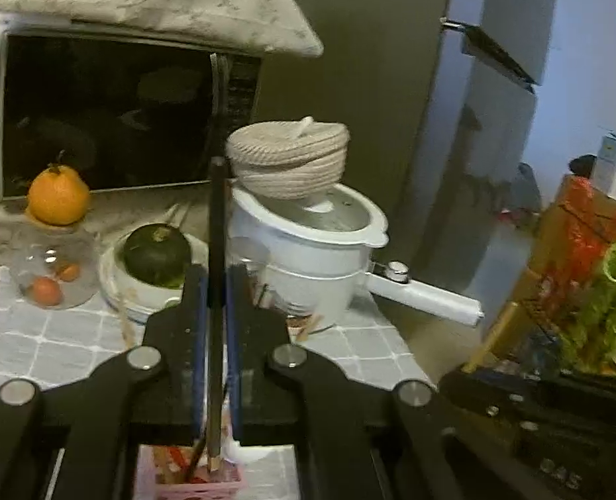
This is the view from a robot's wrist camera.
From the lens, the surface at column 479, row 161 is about 0.86 m away.
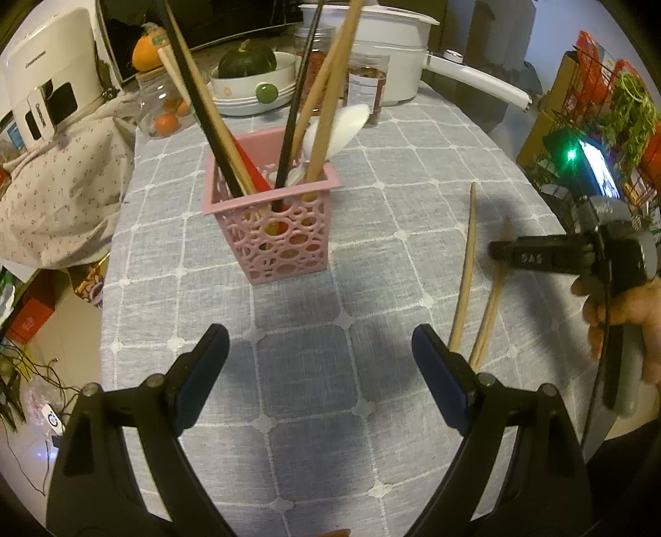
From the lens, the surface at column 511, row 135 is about 0.96 m away.
